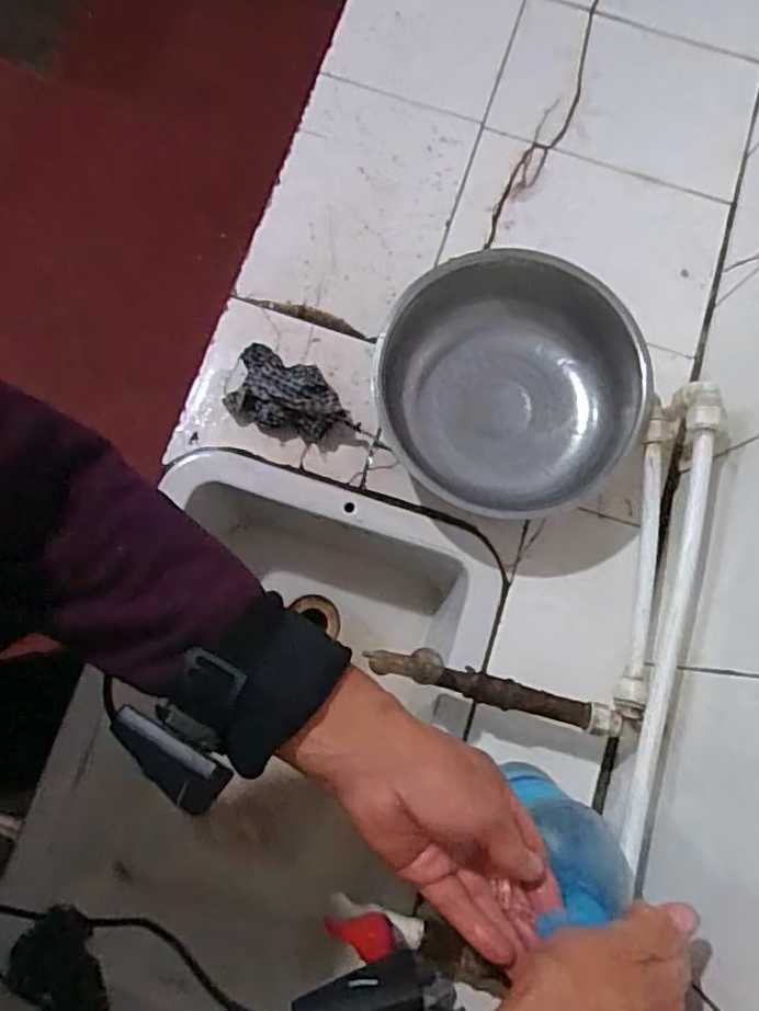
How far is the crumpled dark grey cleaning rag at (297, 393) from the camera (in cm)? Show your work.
Endpoints: (242, 379), (356, 426)
True size ≈ 13.0 cm
Size in pixels = √((356 - 242)² + (426 - 379)²) = 123 px
Focal length ≈ 670 px
Depth = focal length · true size / size in pixels = 670 · 13.0 / 123 = 70.8 cm
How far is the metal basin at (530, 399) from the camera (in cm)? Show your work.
Endpoints: (373, 385), (654, 387)
True size ≈ 29.0 cm
Size in pixels = √((654 - 373)² + (387 - 385)²) = 281 px
Depth = focal length · true size / size in pixels = 670 · 29.0 / 281 = 69.1 cm
